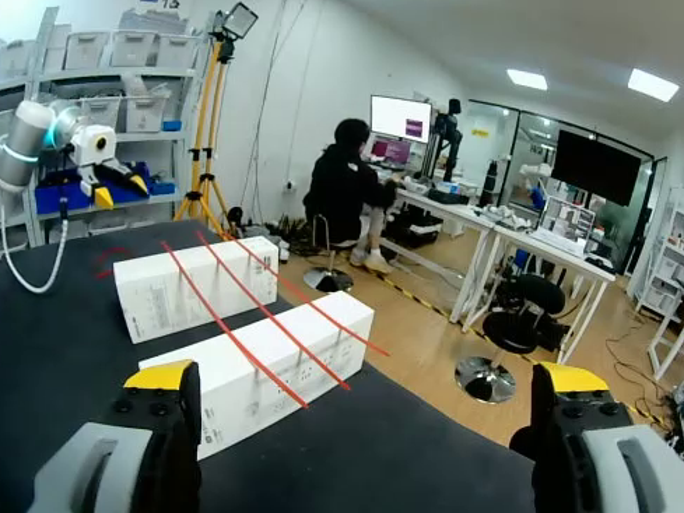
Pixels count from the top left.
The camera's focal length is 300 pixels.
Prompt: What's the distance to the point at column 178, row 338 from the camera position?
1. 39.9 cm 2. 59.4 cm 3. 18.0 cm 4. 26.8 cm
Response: 1.

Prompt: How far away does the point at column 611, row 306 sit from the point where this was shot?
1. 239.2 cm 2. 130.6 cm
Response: 1.

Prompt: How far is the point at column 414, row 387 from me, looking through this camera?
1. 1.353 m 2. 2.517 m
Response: 1.

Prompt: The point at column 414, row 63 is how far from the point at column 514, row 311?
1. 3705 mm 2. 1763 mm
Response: 1.

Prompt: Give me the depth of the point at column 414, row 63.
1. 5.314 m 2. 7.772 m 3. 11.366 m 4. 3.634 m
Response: 4.

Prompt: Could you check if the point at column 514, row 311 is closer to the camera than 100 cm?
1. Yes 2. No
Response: 2.

